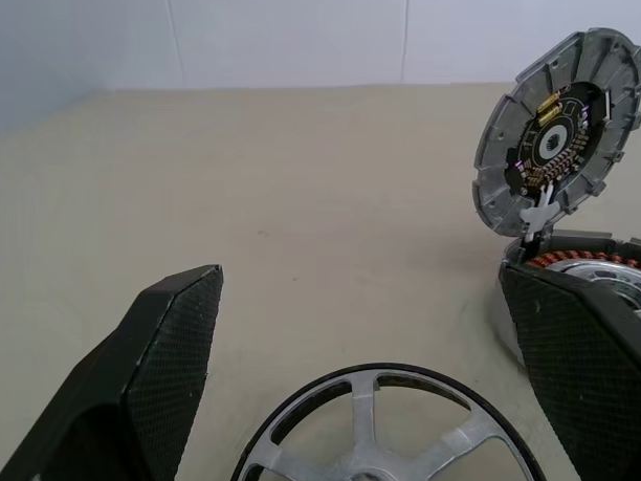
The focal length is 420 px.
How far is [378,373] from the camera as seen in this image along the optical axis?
13.1cm

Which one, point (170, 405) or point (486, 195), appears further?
point (486, 195)

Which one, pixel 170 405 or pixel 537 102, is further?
pixel 537 102

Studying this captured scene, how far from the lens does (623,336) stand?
0.212ft

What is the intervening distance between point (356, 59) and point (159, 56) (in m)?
0.356

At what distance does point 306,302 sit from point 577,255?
13.4 centimetres

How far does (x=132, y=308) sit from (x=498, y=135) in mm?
147

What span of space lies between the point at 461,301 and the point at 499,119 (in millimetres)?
90

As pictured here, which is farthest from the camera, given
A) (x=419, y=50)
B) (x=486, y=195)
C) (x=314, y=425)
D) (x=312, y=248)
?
(x=419, y=50)

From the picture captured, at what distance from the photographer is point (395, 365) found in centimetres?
13.1

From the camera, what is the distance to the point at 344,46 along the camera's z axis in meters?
0.671

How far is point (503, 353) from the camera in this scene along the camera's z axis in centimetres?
17.6

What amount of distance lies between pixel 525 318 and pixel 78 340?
0.624ft

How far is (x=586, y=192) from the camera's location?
0.206m

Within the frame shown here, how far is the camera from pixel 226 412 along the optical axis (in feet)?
0.516

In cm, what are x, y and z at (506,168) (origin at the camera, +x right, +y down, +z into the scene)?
(8.0, -3.1, 17.9)

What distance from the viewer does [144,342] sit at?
65 millimetres

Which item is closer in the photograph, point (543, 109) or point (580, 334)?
point (580, 334)

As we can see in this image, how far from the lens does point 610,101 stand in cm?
18.0

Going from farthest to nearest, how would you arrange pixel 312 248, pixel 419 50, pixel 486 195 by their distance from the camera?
pixel 419 50 → pixel 312 248 → pixel 486 195

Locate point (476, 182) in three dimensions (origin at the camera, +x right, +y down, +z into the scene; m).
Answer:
(0.065, -0.024, 0.173)

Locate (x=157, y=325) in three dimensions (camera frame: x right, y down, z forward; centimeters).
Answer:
(-2.7, 1.4, 6.8)
